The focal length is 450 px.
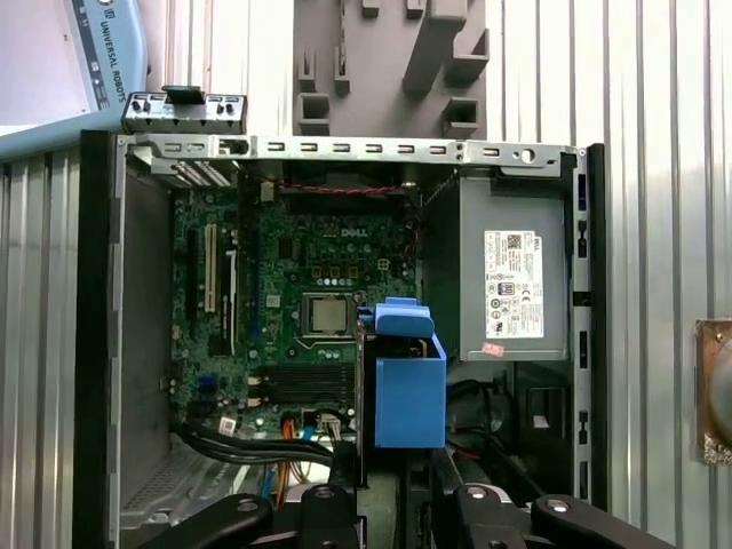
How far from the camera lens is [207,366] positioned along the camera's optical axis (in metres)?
0.45

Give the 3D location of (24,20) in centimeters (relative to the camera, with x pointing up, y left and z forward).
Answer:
(25.2, 33.1, 43.4)

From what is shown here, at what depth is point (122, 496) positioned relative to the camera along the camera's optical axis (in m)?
0.30

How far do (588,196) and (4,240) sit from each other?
546mm

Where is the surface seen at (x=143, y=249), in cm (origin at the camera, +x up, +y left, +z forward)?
(2.6, 19.0, 38.3)

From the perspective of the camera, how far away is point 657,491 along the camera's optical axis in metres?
0.49

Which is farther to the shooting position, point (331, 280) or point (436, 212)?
point (331, 280)

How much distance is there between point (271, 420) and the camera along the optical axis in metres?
0.45

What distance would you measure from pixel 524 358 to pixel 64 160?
481mm

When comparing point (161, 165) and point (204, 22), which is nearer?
point (161, 165)

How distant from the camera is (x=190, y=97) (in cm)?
34.0

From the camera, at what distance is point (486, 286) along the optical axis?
1.063ft

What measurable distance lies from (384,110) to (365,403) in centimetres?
40.6

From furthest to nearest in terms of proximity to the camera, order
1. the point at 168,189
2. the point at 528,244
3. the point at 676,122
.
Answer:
the point at 676,122, the point at 168,189, the point at 528,244

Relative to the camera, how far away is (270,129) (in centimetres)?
47.3

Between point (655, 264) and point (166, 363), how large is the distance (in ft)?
1.74

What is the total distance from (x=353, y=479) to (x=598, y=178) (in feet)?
0.93

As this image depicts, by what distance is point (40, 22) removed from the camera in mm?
434

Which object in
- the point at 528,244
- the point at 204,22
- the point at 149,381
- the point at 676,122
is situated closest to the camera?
the point at 528,244

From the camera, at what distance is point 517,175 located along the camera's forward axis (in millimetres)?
316

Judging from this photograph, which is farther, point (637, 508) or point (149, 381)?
point (637, 508)

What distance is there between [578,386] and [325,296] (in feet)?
0.79

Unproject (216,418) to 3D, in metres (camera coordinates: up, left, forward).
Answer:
(-0.134, 0.146, 0.438)
